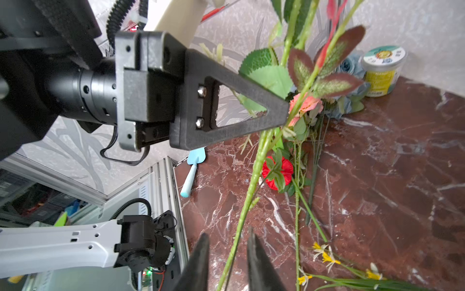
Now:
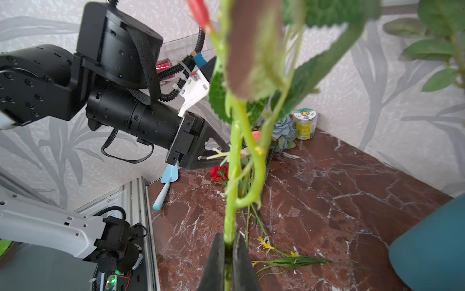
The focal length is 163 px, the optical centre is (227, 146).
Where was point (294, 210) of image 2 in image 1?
[366, 204]
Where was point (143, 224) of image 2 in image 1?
[174, 211]
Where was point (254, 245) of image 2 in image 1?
[308, 251]
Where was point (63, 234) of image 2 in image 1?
[73, 252]
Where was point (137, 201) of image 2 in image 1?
[165, 185]
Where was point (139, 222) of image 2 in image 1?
[169, 209]
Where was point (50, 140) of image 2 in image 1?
[66, 128]
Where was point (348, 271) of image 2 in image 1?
out of view
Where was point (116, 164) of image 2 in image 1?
hidden
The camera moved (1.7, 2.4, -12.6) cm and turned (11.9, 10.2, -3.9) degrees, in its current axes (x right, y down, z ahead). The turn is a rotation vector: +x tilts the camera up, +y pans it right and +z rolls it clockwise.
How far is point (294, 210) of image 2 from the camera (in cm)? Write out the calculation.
In image 1: (366, 204)
Lens distortion: small, but non-square pixels can throw off triangulation
Estimated depth ≈ 45.8 cm
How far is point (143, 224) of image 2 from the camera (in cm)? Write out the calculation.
In image 1: (174, 211)
Lens distortion: small, but non-square pixels can throw off triangulation
Estimated depth ≈ 52.6 cm
